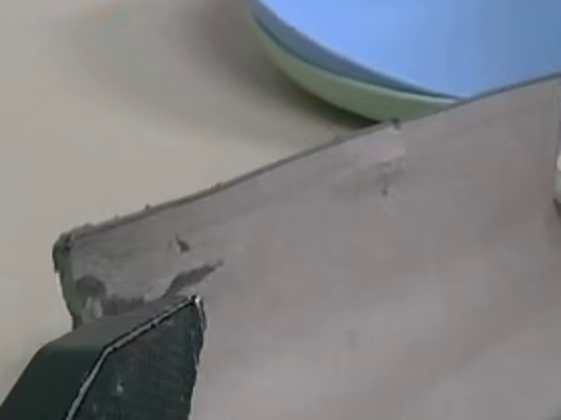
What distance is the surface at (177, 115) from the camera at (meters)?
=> 0.313 meters
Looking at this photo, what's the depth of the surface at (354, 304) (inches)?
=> 7.7 inches
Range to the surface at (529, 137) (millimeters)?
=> 218 millimeters
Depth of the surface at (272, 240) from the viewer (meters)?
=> 0.166 meters
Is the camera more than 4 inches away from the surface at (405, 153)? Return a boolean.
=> True
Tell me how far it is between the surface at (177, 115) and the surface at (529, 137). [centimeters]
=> 14.5 centimeters
